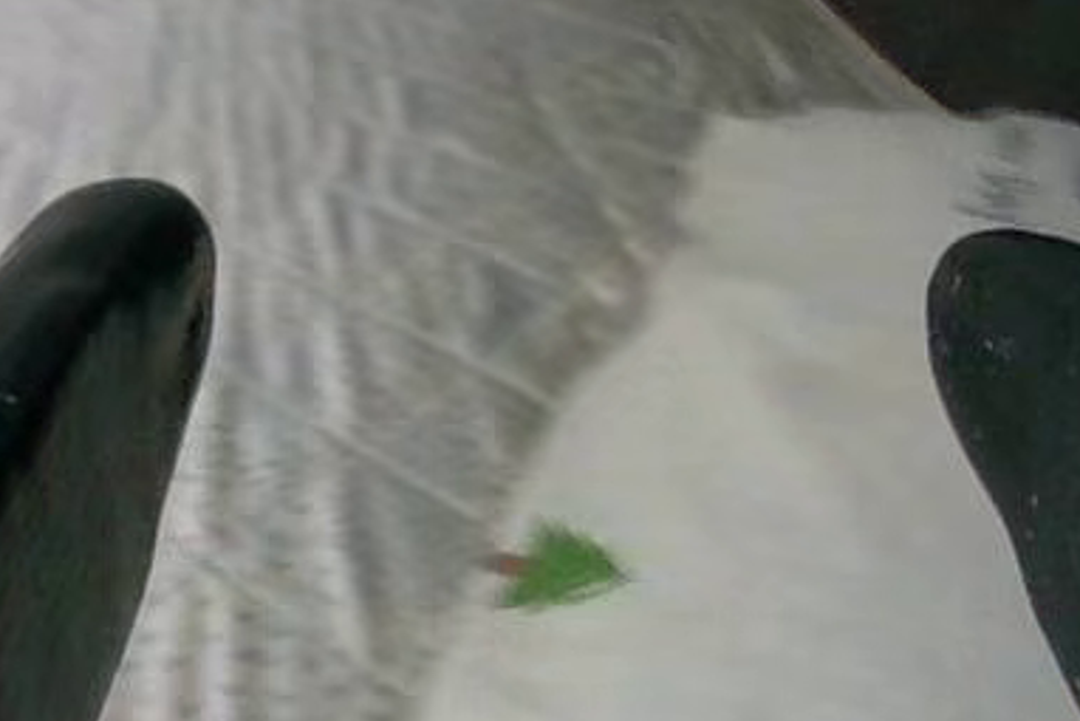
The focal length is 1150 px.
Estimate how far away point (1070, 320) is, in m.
0.08
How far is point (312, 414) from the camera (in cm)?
61.2
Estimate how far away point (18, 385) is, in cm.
6.9
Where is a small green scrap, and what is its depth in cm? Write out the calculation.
Pixel: (558, 569)
Endpoints: (500, 573), (611, 556)
Span in the image = sqrt((611 - 500)^2 + (573 - 556)^2) = 112 px
True span ≈ 4.0 cm
Distance from the camera = focal length * true span / span in the image = 1150 * 4.0 / 112 = 41.1 cm
